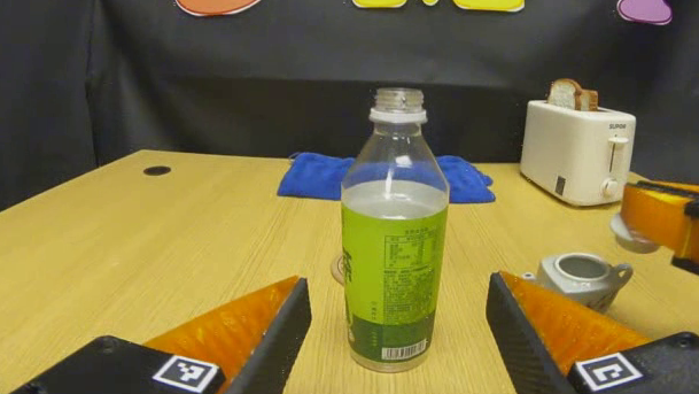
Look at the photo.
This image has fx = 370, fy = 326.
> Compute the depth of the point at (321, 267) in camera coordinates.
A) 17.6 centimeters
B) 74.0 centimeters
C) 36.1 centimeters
C)
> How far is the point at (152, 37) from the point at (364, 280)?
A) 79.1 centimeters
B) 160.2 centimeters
A)
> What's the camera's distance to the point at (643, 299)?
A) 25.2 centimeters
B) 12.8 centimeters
A)
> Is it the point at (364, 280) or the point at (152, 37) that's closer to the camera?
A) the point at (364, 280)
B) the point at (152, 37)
A)
